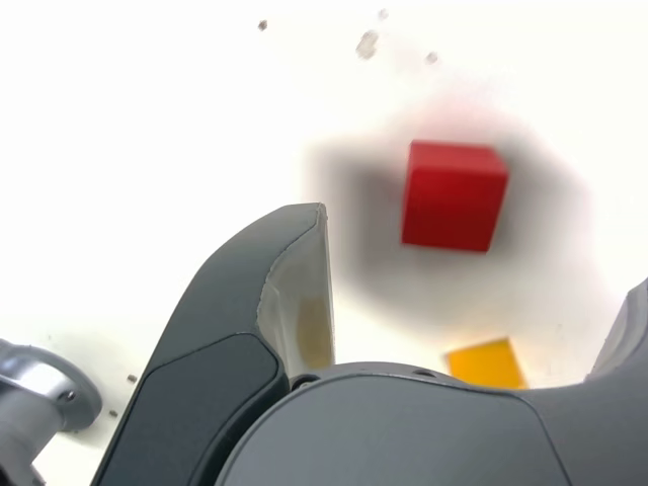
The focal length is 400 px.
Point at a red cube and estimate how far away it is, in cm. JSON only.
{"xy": [456, 187], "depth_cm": 16.8}
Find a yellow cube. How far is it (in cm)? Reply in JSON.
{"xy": [484, 365], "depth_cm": 25.3}
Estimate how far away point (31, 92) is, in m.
0.224
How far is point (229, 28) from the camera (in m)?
0.189
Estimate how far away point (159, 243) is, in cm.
26.3
